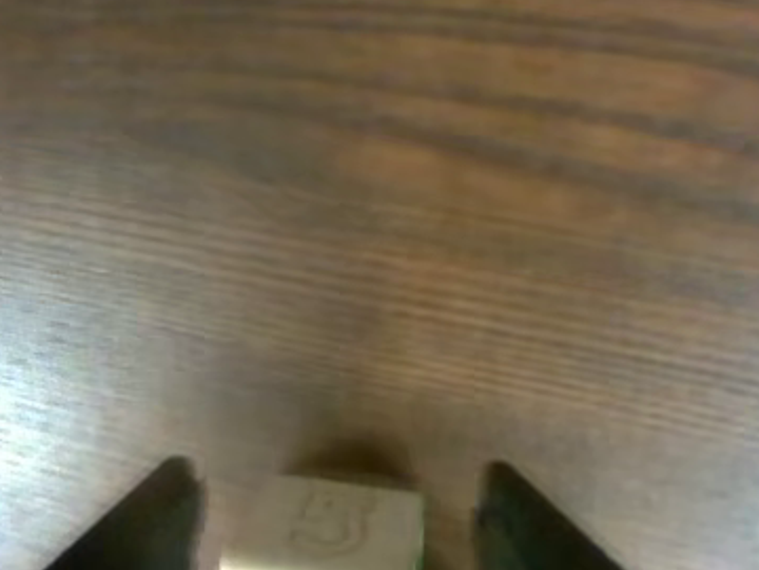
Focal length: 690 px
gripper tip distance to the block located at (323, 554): 2 cm
